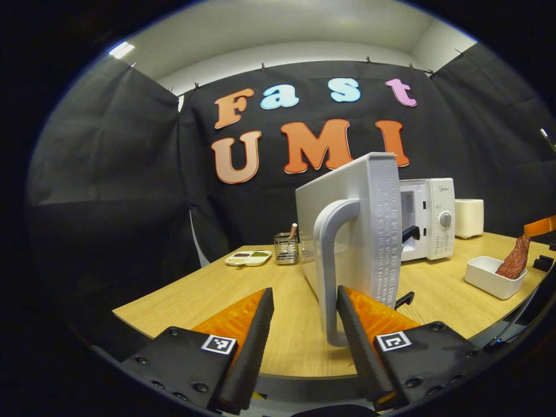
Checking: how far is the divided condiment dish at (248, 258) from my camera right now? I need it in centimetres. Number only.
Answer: 65.6
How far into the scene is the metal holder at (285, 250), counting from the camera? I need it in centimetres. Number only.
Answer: 61.4
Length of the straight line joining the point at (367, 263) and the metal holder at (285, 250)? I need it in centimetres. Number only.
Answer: 51.0
